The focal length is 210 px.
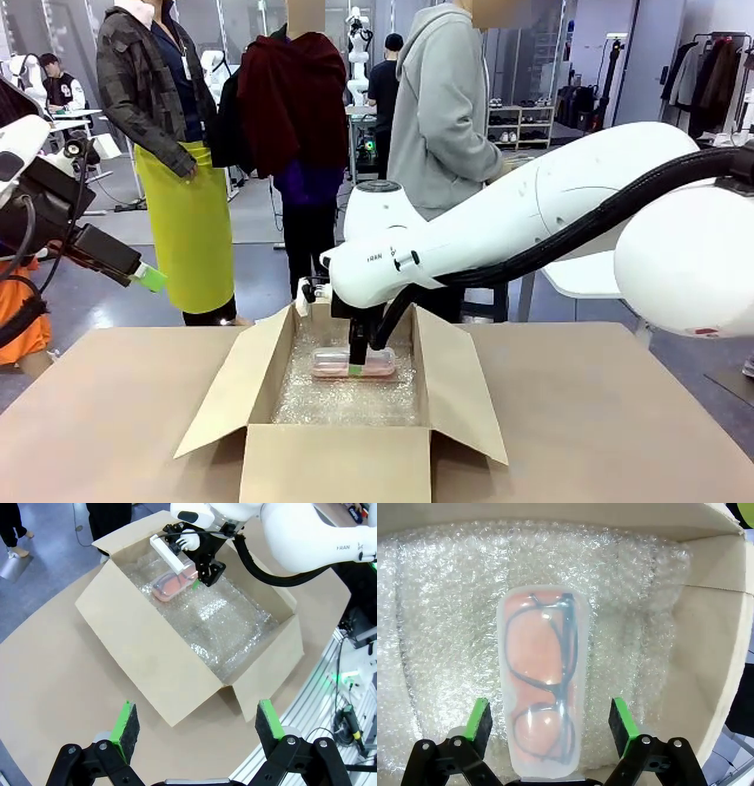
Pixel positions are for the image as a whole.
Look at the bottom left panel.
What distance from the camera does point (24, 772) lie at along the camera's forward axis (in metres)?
0.31

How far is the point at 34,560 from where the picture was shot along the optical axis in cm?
140.1

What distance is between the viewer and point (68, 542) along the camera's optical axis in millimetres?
1516

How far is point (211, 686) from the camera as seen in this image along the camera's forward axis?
0.37 metres

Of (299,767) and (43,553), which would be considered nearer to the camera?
(299,767)

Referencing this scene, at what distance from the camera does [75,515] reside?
1618 millimetres

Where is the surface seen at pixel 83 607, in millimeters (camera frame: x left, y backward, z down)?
(227, -419, -87)

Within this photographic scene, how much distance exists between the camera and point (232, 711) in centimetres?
45.7

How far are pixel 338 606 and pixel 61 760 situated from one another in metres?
0.86

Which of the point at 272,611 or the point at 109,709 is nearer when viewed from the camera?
the point at 109,709

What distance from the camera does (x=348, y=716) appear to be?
0.63m

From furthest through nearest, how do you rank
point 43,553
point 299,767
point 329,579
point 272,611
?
1. point 43,553
2. point 329,579
3. point 272,611
4. point 299,767

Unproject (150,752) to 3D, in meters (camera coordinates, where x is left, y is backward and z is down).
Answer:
(0.076, -0.397, 0.213)

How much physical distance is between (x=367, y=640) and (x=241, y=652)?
6.597 feet

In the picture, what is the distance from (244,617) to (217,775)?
1.247 ft

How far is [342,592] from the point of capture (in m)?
0.68

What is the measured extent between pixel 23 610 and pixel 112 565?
4.629 feet
